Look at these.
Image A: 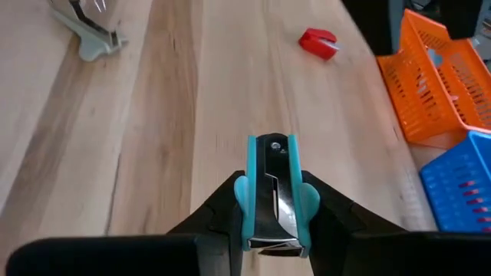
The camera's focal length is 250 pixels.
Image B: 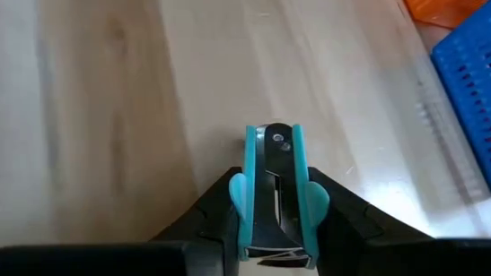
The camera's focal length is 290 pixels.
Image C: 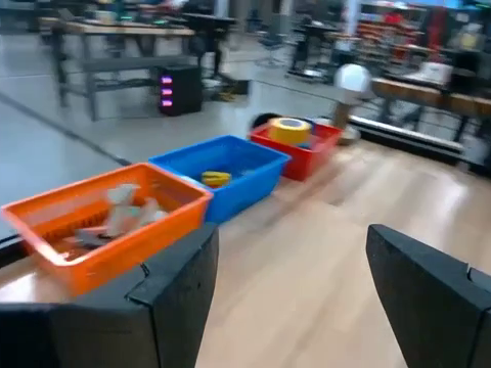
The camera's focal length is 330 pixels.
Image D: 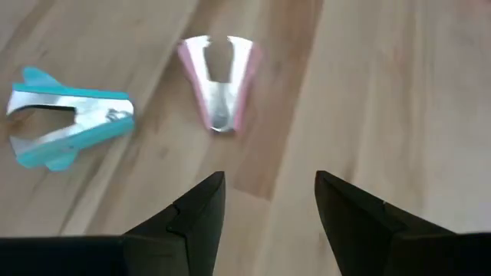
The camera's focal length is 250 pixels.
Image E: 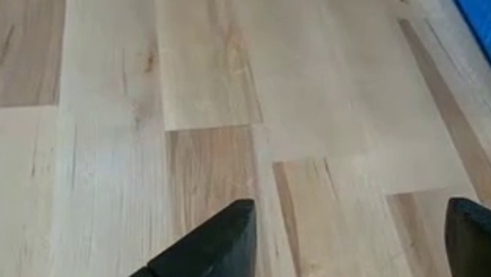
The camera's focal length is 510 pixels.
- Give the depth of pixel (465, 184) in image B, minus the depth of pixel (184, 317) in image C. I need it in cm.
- 12.1cm.
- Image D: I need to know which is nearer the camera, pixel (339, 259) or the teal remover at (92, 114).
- Pixel (339, 259).
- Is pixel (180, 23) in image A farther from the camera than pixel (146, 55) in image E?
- No.
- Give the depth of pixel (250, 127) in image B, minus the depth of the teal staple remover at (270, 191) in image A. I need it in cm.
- 2.2cm.
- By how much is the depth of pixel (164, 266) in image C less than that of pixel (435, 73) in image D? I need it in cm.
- 10.3cm.
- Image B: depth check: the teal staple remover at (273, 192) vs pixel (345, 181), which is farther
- Pixel (345, 181).
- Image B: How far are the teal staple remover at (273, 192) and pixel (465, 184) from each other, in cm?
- 17.7cm.
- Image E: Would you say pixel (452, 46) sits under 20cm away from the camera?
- No.
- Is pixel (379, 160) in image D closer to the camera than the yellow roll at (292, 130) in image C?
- Yes.
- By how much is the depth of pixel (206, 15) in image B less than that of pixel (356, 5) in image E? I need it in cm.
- 16.4cm.
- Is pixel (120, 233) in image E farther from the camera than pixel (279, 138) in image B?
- Yes.
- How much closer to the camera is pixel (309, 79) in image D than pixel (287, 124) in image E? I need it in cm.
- 6.9cm.
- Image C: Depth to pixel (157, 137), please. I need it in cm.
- 307.6cm.
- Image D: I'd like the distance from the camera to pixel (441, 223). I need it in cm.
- 14.4cm.
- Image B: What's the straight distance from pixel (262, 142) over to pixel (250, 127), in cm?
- 0.9cm.
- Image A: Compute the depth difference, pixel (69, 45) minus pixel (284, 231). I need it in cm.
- 8.7cm.
